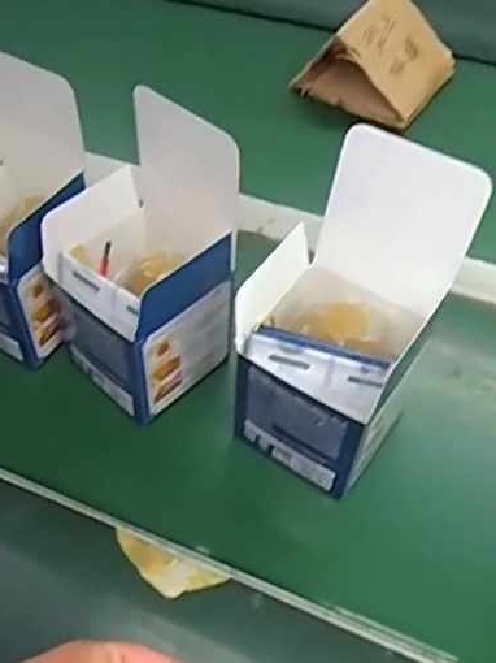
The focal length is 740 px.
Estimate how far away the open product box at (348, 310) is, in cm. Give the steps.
Opposite edges: (407, 140), (272, 460)
Real span ≈ 19.9 cm
Span in pixels = √((407 - 272)² + (460 - 140)²) = 347 px
Depth = focal length × real span / span in pixels = 740 × 19.9 / 347 = 42.4 cm
